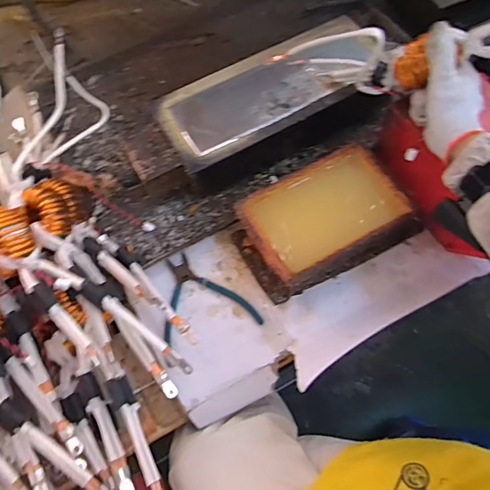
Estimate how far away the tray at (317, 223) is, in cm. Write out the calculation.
Opposite edges: (243, 259), (394, 182)
True size: about 22.2 cm
Apparent size = sqrt((394 - 243)^2 + (259 - 182)^2) = 169 px
Focal length: about 450 px
Depth = focal length * true size / apparent size = 450 * 22.2 / 169 = 59.1 cm
